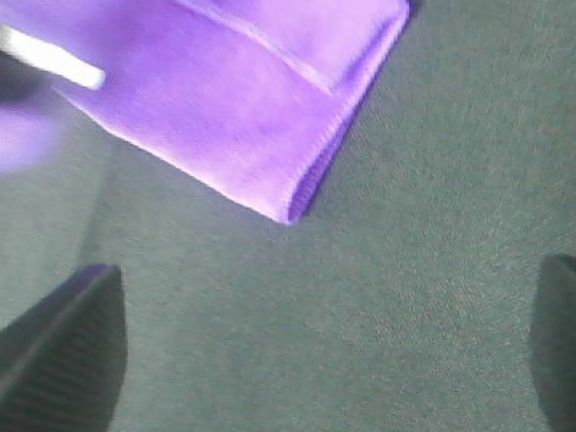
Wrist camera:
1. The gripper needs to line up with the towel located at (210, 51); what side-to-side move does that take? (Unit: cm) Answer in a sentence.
Seen from the wrist camera, the towel located at (210, 51) is offset from the fingertips by 5.4 cm left.
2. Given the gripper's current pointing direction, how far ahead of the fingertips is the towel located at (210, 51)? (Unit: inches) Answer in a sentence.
The towel located at (210, 51) lies ahead of the gripper tips, along the gripper axis, by 10.5 in.
